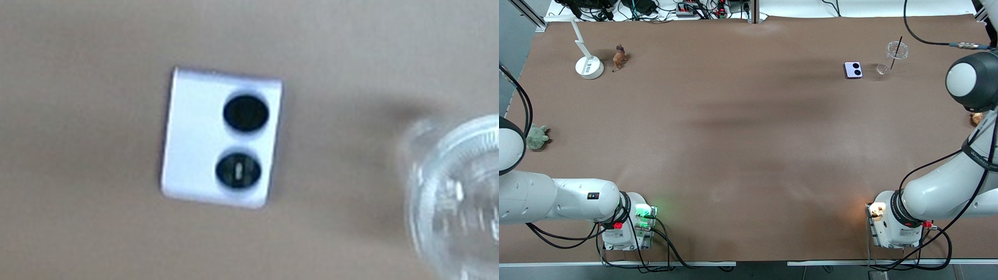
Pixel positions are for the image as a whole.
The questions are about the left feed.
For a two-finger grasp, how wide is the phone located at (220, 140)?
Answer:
75 millimetres
